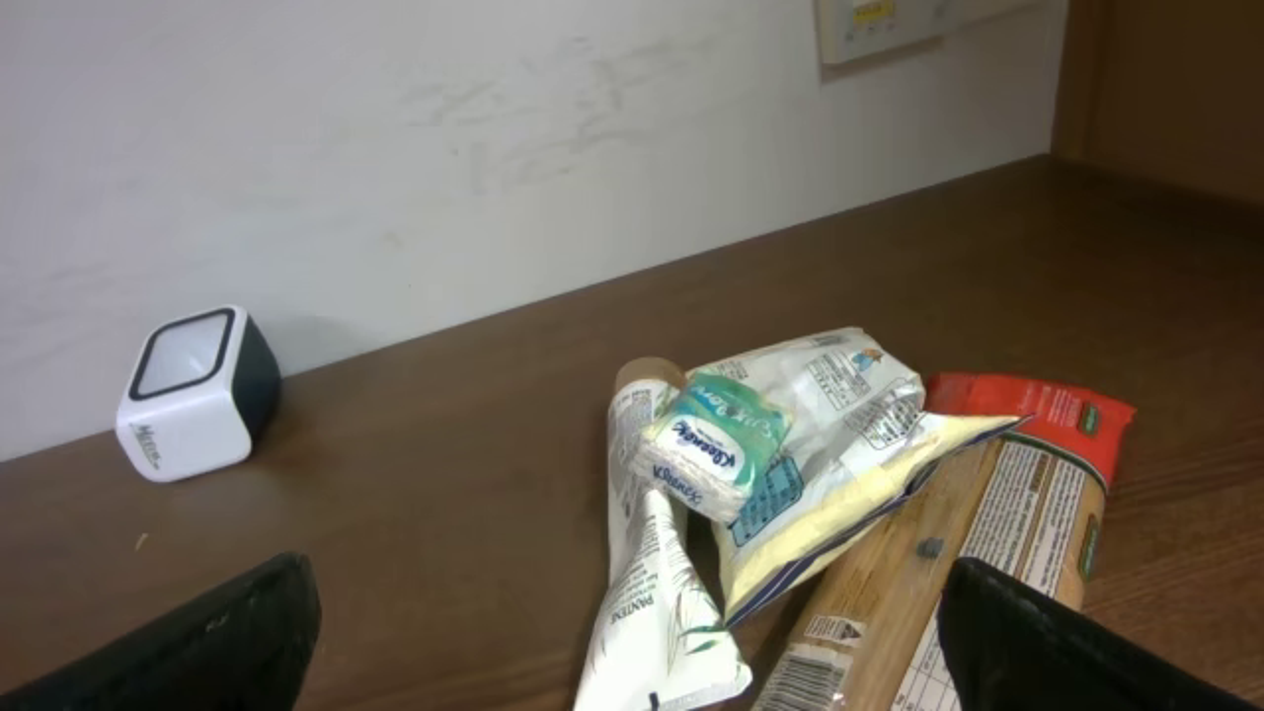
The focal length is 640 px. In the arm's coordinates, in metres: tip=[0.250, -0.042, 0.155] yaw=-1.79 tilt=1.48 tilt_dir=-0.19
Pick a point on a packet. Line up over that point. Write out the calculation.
Packet: at (664, 662)
Going straight down, the gripper lands: below the picture
Gap right in the picture: about -0.017 m
Gap up in the picture: about 0.076 m
Picture right, in the arm's axes = (cos(yaw), sin(yaw)) = (cos(-1.79), sin(-1.79)) = (-0.217, -0.976)
Picture up, in the arm's axes = (-sin(yaw), cos(yaw)) = (0.976, -0.217)
Move = gap right * picture right + gap up * picture up = -0.017 * (-0.217, -0.976) + 0.076 * (0.976, -0.217) = (0.078, 0.000) m
New position = tip + move = (0.250, -0.042) + (0.078, 0.000) = (0.328, -0.042) m
Distance to move = sqrt(0.078^2 + 0.000^2) = 0.078 m
Lined up before the move (within 0.02 m)? 0.078 >= 0.02, so no
